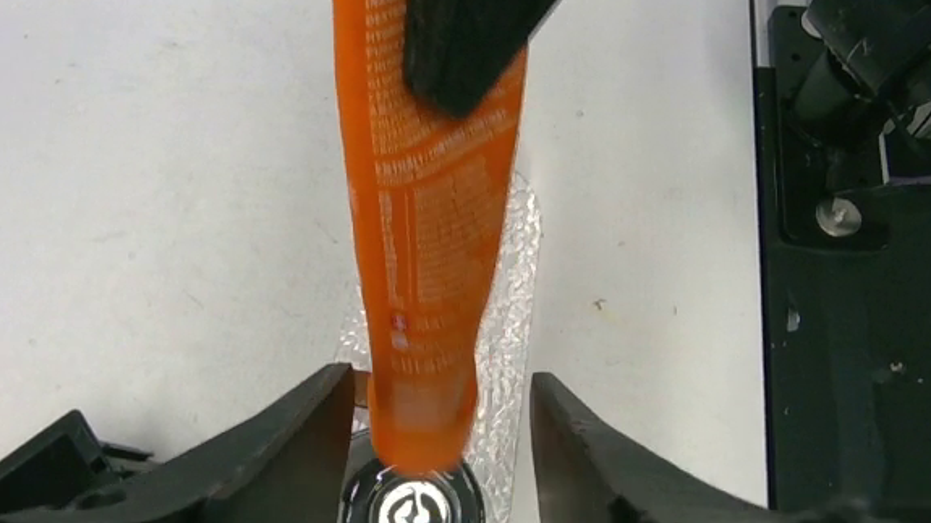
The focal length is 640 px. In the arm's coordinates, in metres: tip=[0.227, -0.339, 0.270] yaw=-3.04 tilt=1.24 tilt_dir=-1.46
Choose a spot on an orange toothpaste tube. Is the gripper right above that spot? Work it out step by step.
Orange toothpaste tube: pixel (428, 172)
Going straight down, the gripper lands at: (438, 383)
Offset right in the image ≈ 0.003 m
Offset up in the image ≈ 0.017 m
Image right, in the arm's axes = (cos(yaw), sin(yaw)) = (cos(-3.04), sin(-3.04)) = (-0.995, -0.101)
Image up, in the arm's axes = (-sin(yaw), cos(yaw)) = (0.101, -0.995)
Move = offset right × image right + offset up × image up = 0.003 × (-0.995, -0.101) + 0.017 × (0.101, -0.995) = (-0.001, -0.017) m
Target = tip + move = (0.227, -0.339) + (-0.001, -0.017) = (0.226, -0.356) m
Distance to move = √((-0.001)² + (-0.017)²) = 0.017 m
Lined up (within 0.02 m)? 0.017 < 0.02, so yes
